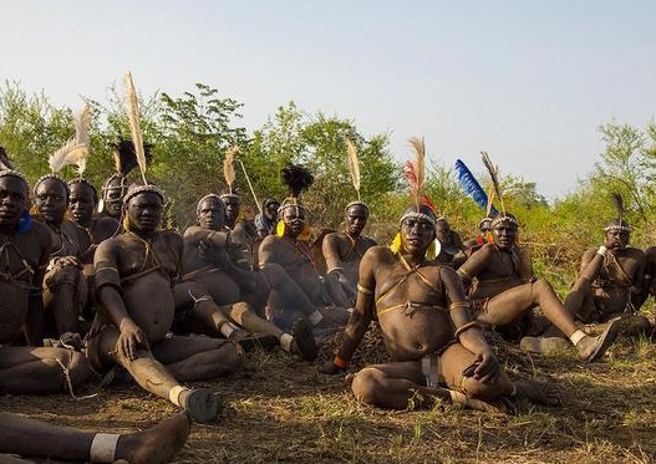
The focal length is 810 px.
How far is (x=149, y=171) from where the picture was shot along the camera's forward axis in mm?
17088

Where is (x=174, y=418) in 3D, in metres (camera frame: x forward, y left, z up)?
(3.72, 0.71, -0.86)

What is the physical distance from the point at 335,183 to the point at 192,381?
38.0ft

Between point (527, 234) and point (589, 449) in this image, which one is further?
point (527, 234)

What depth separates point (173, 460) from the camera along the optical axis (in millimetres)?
3942

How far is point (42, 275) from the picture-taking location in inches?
222

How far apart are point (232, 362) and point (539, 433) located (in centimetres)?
245

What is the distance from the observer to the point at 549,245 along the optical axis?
15.9 metres

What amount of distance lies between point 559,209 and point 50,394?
56.4ft

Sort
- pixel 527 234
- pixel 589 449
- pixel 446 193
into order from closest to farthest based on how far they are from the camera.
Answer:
pixel 589 449 < pixel 527 234 < pixel 446 193

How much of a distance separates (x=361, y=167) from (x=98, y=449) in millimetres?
14792

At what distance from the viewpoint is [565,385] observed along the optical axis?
20.4 ft

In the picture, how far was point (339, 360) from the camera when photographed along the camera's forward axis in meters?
6.21

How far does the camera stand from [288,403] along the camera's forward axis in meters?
5.42

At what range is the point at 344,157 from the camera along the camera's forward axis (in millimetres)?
17672

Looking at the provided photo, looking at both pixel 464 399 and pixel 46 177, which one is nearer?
pixel 464 399

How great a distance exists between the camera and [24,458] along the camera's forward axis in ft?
12.2

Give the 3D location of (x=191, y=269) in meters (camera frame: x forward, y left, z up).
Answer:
(7.79, 1.32, -0.36)

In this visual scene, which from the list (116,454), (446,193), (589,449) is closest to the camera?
(116,454)

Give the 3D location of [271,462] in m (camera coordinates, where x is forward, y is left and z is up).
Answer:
(4.05, 0.28, -1.15)

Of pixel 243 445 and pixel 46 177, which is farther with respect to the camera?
pixel 46 177

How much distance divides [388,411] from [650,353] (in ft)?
11.7

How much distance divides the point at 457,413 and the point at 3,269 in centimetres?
309
